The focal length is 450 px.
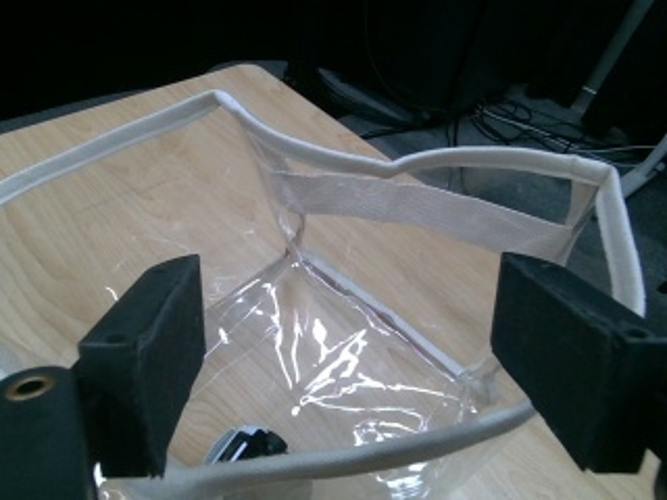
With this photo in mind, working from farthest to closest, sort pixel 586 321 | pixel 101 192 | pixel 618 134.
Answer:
pixel 618 134 → pixel 101 192 → pixel 586 321

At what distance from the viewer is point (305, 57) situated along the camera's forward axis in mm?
1569

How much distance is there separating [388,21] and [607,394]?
1.600 metres

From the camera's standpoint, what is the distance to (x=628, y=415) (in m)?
0.070

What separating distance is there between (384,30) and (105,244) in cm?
137.8

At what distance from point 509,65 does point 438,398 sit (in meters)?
1.696

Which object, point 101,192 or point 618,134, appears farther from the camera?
point 618,134

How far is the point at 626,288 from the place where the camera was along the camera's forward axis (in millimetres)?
154

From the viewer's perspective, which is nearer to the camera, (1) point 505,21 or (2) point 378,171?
(2) point 378,171

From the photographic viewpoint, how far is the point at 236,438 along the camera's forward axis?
242 millimetres

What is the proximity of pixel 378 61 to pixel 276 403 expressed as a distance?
4.912 ft

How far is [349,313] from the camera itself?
36.4 cm

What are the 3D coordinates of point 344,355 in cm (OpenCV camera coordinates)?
(0.8, 7.9, 34.0)

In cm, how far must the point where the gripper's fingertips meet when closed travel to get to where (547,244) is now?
15.1

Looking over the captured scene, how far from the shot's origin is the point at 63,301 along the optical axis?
334 millimetres

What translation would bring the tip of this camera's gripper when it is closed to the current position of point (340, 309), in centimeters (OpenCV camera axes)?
(0.2, 4.1, 25.3)

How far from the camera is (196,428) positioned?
0.949 feet

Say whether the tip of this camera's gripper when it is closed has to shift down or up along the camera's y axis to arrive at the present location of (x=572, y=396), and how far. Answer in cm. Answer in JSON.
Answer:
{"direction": "down", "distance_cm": 1.8}

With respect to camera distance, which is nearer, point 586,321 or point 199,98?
point 586,321

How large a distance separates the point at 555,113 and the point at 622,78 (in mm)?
253

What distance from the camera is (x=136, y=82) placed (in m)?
1.364

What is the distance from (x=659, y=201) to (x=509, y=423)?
182.7cm

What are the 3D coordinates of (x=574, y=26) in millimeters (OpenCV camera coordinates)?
(894, -835, 1725)

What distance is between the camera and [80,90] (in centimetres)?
124.9

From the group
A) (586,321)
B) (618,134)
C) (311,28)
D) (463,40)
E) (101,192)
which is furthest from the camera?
(618,134)

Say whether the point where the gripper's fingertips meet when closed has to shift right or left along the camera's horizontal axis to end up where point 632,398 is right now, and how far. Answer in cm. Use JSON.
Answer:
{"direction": "right", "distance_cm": 4.1}

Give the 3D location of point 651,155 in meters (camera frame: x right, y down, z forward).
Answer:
(1.067, -0.320, 1.573)
